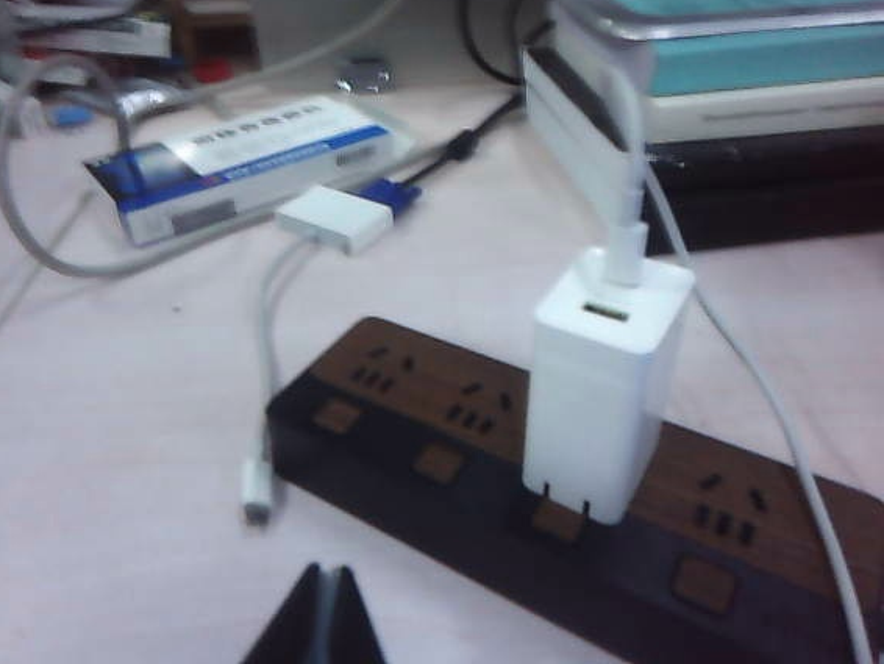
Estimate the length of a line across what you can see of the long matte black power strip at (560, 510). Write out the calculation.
Actual size ≈ 18.7 cm
Edge pixels: (269, 406), (842, 611)
Apparent size = √((842 − 269)² + (611 − 406)²) = 609 px
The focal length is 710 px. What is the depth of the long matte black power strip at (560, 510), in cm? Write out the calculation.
Distance = focal length × actual size ÷ apparent size = 710 × 18.7 ÷ 609 = 21.8 cm
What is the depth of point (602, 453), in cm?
20.1
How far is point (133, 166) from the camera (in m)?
0.464
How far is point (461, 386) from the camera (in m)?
0.266
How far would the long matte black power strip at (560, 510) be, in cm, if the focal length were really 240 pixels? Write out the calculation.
Distance = focal length × actual size ÷ apparent size = 240 × 18.7 ÷ 609 = 7.4 cm
